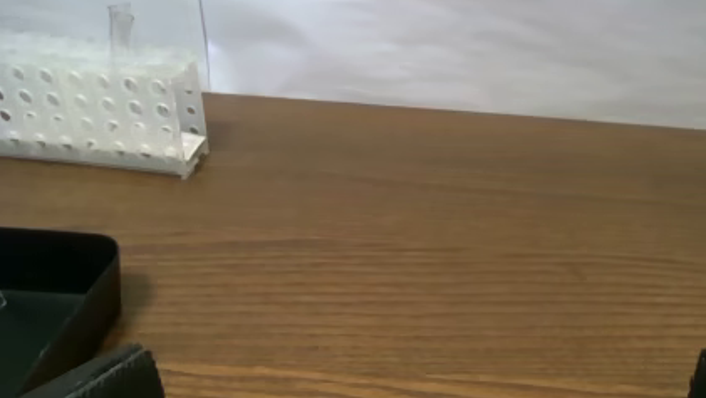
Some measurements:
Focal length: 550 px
> Next, the distance between the rack seen at <77, 111> and the white backdrop seen at <560, 2>.
(A) 298 mm (B) 466 mm
B
> Which has the lower depth value, the white backdrop seen at <560, 2> or the rack seen at <77, 111>?
(A) the white backdrop (B) the rack
B
> Looking at this photo, is the spot at pixel <629, 143> or the spot at pixel <49, 44> farther from where the picture was taken?
(A) the spot at pixel <49, 44> (B) the spot at pixel <629, 143>
B
> Determine the distance from the spot at pixel <255, 138> to the spot at pixel <324, 34>.
(A) 137 mm (B) 257 mm (C) 485 mm
A
> Compute the depth of the spot at pixel <482, 108> in camera coordinates.
(A) 294 mm (B) 1335 mm (C) 627 mm (D) 138 mm
C
> Give an estimate of the distance between the spot at pixel <218, 4> and the spot at pixel <49, 44>.
(A) 162 mm (B) 417 mm (C) 101 mm (D) 260 mm
A
